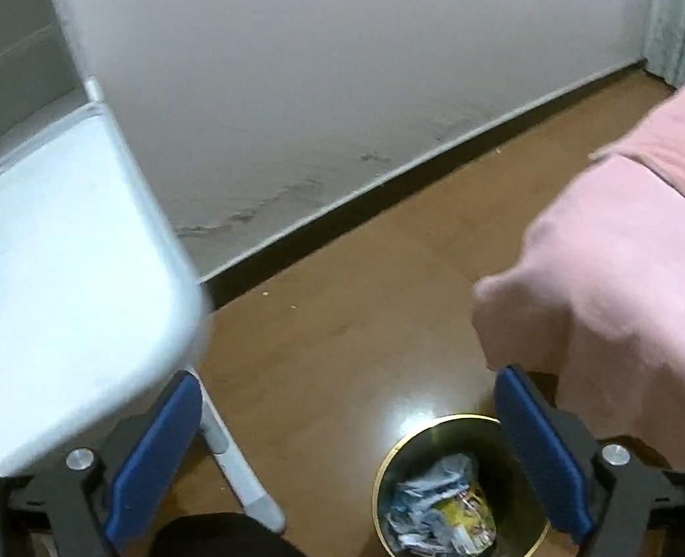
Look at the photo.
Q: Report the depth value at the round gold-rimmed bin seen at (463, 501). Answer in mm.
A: 584 mm
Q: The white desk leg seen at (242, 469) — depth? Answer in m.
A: 0.722 m
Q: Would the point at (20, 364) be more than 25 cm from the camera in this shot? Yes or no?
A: no
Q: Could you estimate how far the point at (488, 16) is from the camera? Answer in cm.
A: 94.9 cm
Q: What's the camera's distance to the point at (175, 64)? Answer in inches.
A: 23.7 in
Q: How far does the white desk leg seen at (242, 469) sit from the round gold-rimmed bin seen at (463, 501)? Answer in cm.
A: 42.2 cm
